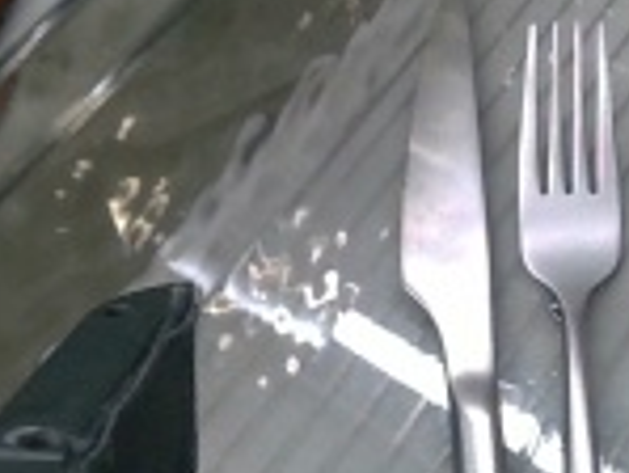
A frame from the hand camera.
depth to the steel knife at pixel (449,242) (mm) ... 220
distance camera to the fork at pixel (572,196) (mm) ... 222
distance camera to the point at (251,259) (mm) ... 230
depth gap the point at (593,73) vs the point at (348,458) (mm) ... 42
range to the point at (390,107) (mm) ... 247
